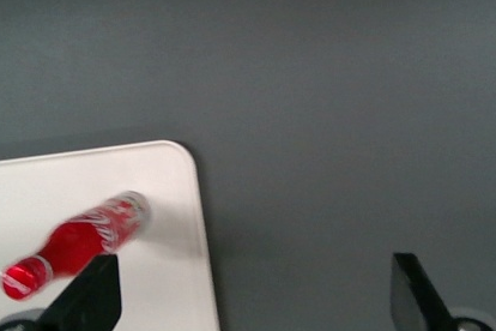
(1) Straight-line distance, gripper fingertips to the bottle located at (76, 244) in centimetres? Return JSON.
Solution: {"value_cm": 29.8}
